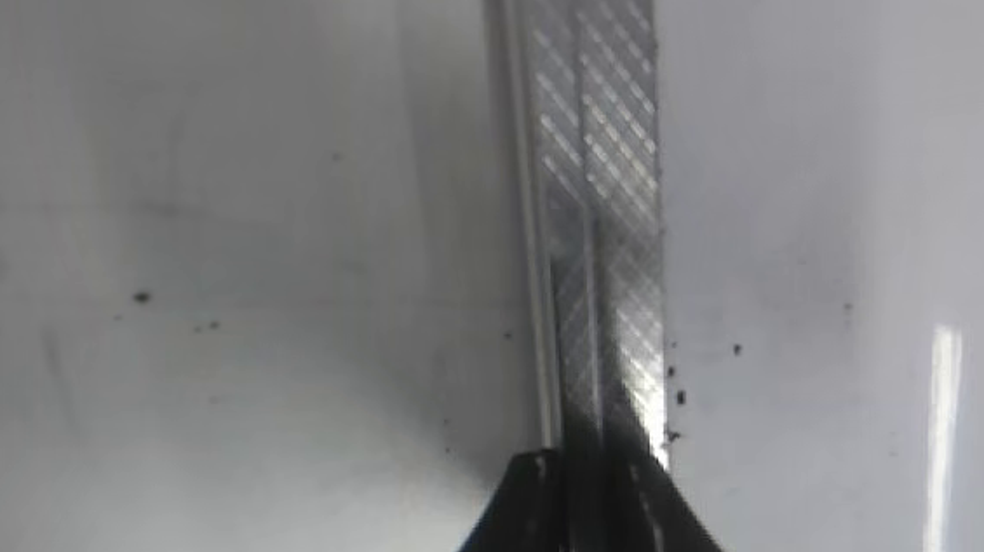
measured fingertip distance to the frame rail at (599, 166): 49 mm
